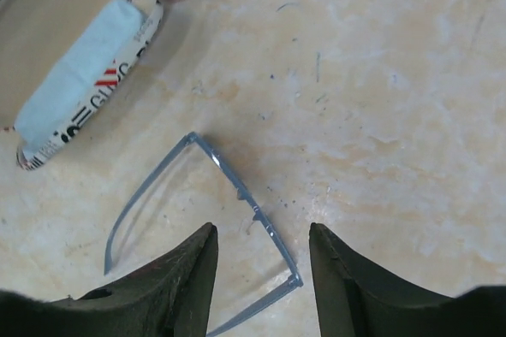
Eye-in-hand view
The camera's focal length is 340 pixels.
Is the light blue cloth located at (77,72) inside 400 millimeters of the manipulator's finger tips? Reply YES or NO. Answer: YES
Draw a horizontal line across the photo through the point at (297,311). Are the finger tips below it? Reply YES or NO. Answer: NO
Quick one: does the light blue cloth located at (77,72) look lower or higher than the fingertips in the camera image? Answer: higher
